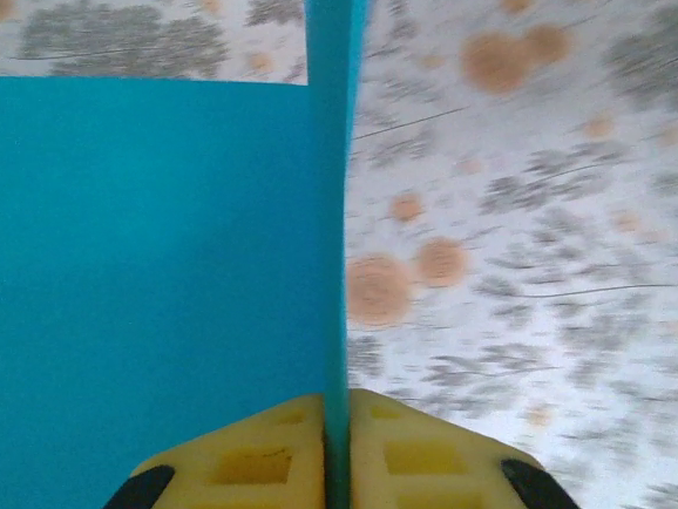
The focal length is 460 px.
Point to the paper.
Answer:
(137, 292)

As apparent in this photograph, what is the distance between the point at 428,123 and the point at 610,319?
0.518ft

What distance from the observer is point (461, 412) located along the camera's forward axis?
0.249 meters

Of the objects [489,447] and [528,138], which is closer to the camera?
[489,447]

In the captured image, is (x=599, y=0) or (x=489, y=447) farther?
(x=599, y=0)

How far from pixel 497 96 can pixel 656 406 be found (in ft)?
0.669

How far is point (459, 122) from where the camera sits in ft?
0.950

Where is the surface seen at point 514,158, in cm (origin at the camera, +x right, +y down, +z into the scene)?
(10.9, -6.0, 28.6)

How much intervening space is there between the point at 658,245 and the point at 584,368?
9.1 centimetres

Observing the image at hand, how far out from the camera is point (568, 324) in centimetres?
26.4

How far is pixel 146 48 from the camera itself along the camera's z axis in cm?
28.8

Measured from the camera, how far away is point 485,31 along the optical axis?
30.7 cm

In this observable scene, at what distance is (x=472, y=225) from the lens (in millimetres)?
274

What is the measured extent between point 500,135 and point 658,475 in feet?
0.686

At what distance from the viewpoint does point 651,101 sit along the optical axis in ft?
0.991

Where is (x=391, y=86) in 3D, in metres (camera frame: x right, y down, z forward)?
(0.033, -0.108, 0.292)

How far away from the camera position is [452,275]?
26.6 centimetres

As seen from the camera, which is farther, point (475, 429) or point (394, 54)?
point (394, 54)
